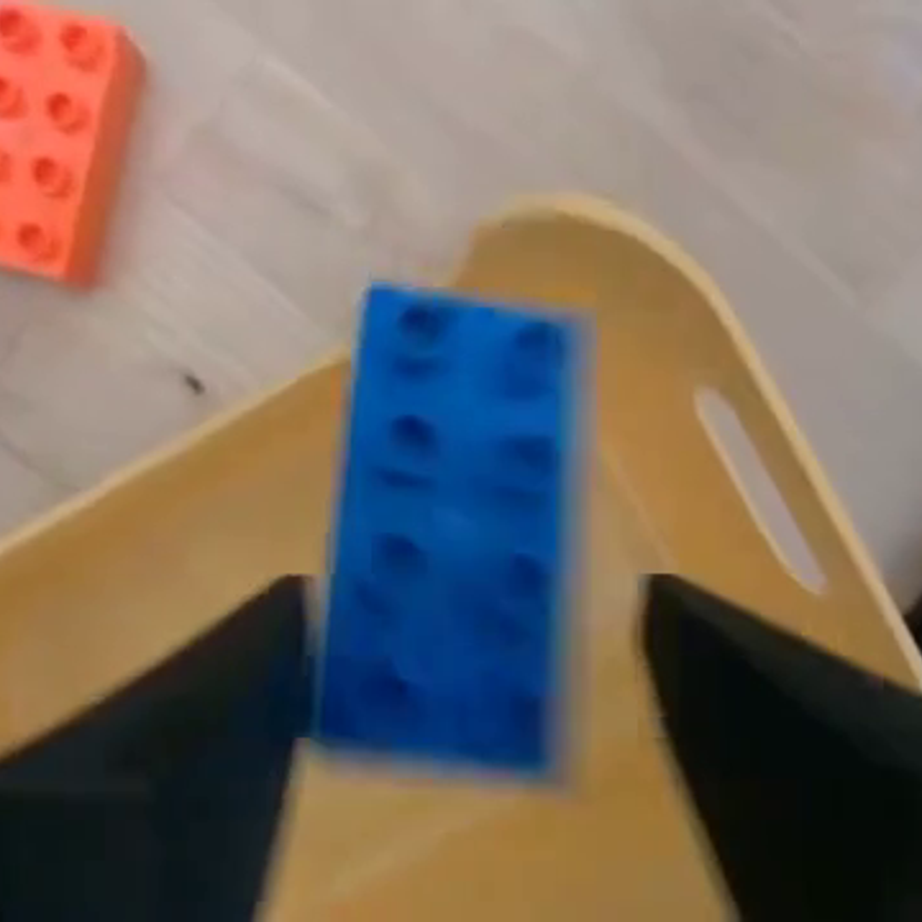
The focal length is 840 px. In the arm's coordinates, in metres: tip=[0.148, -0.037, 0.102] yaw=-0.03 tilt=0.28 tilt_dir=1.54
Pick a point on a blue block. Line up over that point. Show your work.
Blue block: pixel (457, 523)
Going straight down, the gripper lands at: (477, 607)
Error right in the image ≈ -0.002 m
Error up in the image ≈ 0.012 m
Image right, in the arm's axes = (cos(yaw), sin(yaw)) = (cos(-0.03), sin(-0.03)) = (1.000, -0.030)
Image up, in the arm's axes = (-sin(yaw), cos(yaw)) = (0.030, 1.000)
Move = error right × image right + error up × image up = -0.002 × (1.000, -0.030) + 0.012 × (0.030, 1.000) = (-0.002, 0.012) m
New position = tip + move = (0.148, -0.037) + (-0.002, 0.012) = (0.146, -0.025) m
Distance to move = √((-0.002)² + 0.012²) = 0.012 m
Lined up already (within 0.02 m)? 0.012 < 0.02, so yes
